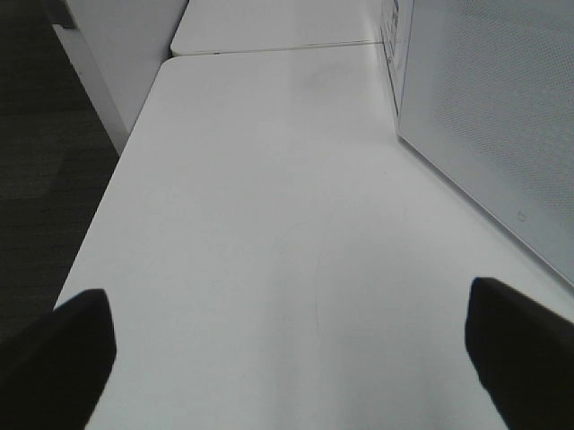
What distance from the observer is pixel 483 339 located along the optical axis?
0.112 meters

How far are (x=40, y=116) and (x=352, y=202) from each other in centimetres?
187.0

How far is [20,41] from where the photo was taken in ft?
7.970

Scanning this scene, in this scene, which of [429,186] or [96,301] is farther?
[429,186]

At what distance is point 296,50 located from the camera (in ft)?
2.322

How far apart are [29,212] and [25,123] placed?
1.872 ft

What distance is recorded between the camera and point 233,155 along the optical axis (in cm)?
55.1

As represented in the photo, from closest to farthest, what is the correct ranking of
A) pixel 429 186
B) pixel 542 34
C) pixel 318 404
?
pixel 542 34 → pixel 318 404 → pixel 429 186

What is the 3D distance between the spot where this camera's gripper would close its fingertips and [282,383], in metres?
0.262

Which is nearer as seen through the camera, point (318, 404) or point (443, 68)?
point (318, 404)

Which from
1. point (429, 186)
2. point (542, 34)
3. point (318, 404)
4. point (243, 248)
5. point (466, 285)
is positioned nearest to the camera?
point (542, 34)

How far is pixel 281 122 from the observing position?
587 millimetres

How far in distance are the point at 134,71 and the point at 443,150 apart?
0.424 meters

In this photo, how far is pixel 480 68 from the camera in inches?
14.74

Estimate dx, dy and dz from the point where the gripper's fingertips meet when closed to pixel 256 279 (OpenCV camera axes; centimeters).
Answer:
(-2.8, 4.8, 30.3)

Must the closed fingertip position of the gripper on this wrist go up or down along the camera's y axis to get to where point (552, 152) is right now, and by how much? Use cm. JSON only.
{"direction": "up", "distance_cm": 6.4}

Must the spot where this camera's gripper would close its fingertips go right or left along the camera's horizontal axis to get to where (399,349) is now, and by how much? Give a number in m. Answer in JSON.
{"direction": "right", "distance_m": 0.093}

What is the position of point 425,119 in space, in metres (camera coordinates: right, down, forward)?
(0.150, -0.081, 0.474)

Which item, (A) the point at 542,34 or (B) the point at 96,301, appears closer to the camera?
(B) the point at 96,301

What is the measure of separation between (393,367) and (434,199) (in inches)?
7.54

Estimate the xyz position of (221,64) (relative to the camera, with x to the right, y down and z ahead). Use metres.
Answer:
(-0.100, -0.206, 0.701)

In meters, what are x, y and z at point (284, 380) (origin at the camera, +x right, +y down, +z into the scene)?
(0.000, 0.148, 0.356)

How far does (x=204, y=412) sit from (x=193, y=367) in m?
0.038

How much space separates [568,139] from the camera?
32.3 centimetres

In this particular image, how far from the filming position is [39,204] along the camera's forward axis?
1.554 metres

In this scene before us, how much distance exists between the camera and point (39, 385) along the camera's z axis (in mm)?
88

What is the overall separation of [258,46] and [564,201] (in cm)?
52.3
